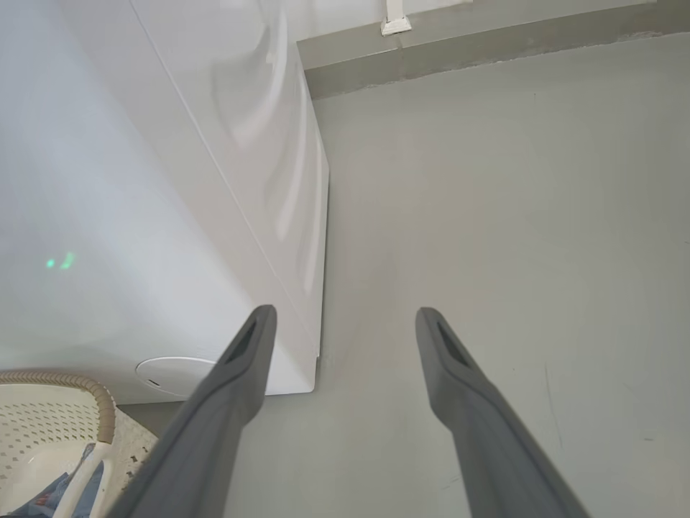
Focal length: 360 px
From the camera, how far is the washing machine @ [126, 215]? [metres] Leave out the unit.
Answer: 0.17
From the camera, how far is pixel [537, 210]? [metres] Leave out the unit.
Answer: 0.47
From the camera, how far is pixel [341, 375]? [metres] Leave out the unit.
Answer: 0.38
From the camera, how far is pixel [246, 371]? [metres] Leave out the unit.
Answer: 0.07
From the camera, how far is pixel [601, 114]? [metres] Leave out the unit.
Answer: 0.58
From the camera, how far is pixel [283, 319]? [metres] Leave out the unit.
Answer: 0.29
